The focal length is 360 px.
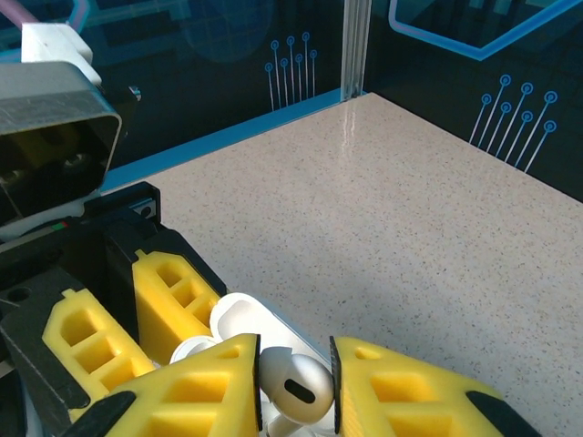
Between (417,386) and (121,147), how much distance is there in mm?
699

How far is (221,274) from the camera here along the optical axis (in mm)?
472

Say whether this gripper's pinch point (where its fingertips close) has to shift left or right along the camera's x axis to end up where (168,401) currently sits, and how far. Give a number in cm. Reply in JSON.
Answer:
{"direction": "left", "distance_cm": 2.4}

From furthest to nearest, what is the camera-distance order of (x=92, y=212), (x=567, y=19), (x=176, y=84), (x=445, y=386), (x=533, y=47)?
(x=176, y=84) > (x=533, y=47) > (x=567, y=19) > (x=92, y=212) > (x=445, y=386)

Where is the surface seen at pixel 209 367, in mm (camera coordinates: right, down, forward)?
(-17, 29, 72)

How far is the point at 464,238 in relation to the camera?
497 millimetres

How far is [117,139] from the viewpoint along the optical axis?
0.417 feet

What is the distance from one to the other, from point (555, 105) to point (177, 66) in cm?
61.2

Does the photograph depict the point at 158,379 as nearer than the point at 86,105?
Yes

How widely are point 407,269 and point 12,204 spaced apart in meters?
0.432

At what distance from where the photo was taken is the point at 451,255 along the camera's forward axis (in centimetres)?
47.8

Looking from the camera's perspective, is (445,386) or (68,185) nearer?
(445,386)

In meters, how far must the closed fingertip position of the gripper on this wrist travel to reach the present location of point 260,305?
0.035

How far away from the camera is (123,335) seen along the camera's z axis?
0.121 m

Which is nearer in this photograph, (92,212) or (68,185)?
(68,185)

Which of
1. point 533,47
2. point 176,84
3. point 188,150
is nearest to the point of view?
point 533,47

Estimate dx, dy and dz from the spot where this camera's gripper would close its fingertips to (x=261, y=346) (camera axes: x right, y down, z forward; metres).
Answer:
(-0.012, 0.008, 0.028)

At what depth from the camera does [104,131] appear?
10.8 cm

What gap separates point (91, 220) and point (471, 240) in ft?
1.583

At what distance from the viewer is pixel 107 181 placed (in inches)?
25.22

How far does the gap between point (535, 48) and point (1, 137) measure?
0.648 meters

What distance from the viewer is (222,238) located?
51.7 centimetres

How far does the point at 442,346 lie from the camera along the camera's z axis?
1.279 ft

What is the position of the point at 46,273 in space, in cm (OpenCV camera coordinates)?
(-8.7, 1.8, 12.5)

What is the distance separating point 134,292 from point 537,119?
2.067 ft

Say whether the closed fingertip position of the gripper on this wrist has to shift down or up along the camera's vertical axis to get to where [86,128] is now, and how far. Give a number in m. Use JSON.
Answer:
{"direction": "up", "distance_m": 0.061}

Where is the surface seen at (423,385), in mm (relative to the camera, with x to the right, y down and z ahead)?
(25, 31, 67)
